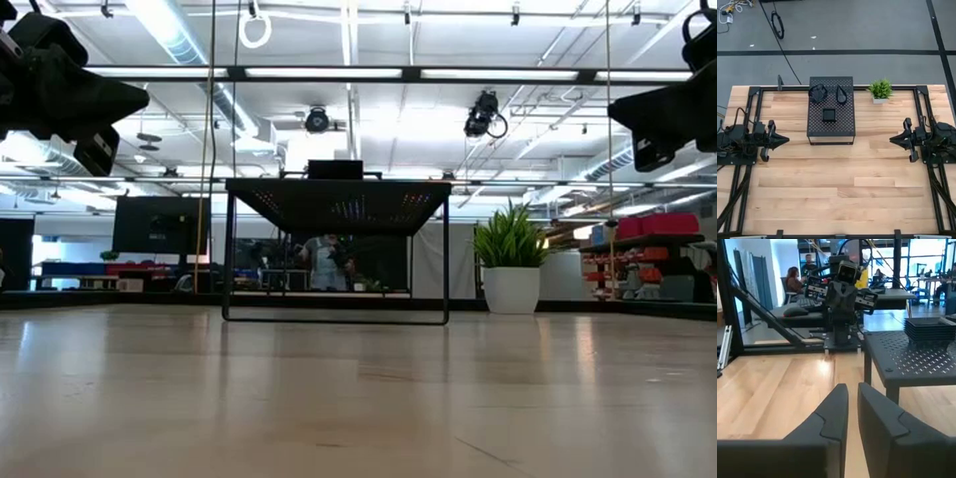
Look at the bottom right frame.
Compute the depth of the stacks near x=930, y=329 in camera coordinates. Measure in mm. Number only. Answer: 328
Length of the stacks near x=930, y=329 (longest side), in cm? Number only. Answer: 7.3
